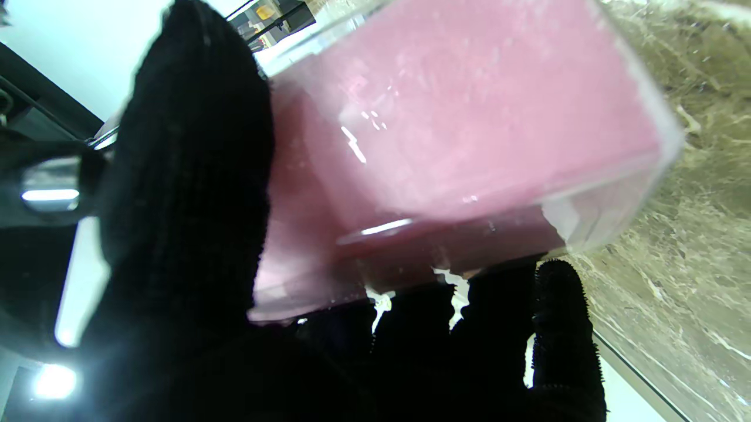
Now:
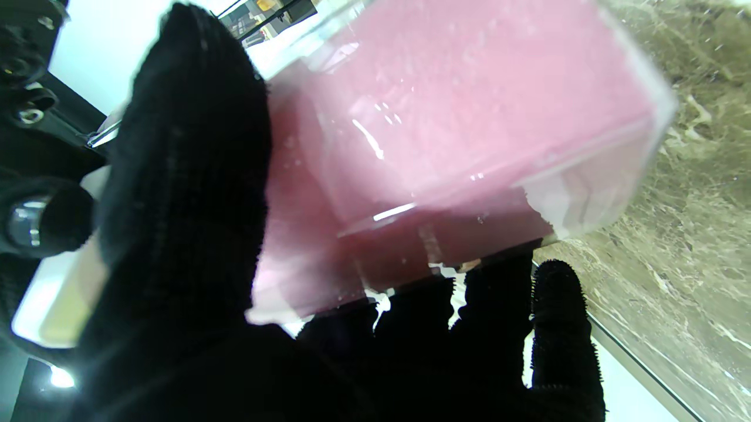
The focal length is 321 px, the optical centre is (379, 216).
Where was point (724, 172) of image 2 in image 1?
[714, 181]
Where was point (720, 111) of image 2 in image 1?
[709, 120]
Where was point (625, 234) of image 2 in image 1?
[619, 242]
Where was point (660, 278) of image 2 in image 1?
[655, 286]
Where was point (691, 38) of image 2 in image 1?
[679, 50]
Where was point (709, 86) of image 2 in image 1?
[697, 96]
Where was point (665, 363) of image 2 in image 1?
[661, 371]
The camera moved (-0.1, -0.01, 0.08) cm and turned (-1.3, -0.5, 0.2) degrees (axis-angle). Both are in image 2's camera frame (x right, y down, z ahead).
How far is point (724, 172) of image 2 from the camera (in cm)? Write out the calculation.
Same point in image 1: (714, 181)
Lens distortion: too large to triangulate
Estimated depth ≈ 14.0 cm
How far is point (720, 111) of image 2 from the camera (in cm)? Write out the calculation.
Same point in image 1: (709, 120)
Lens distortion: too large to triangulate
Estimated depth ≈ 12.5 cm
